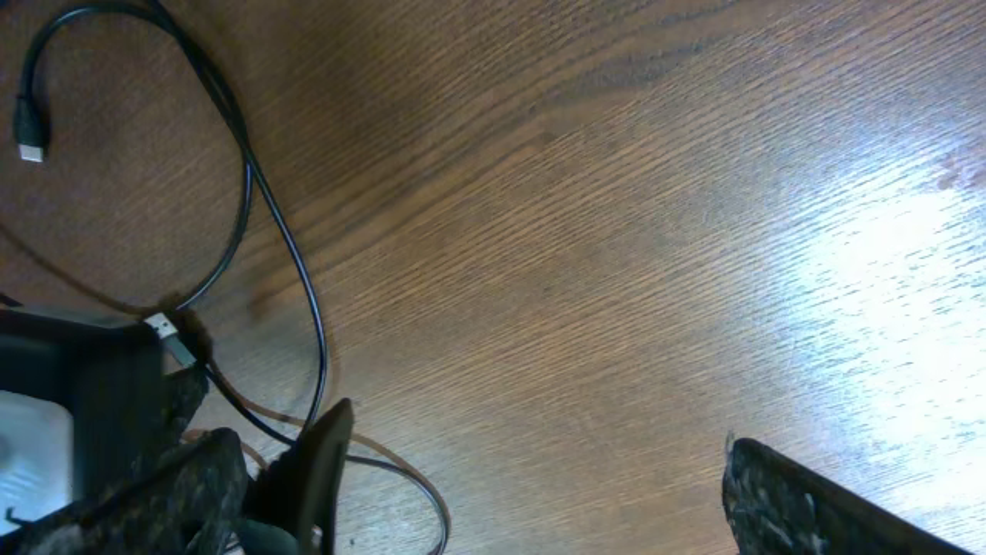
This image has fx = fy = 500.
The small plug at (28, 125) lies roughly 25.1 cm from the fingertips.
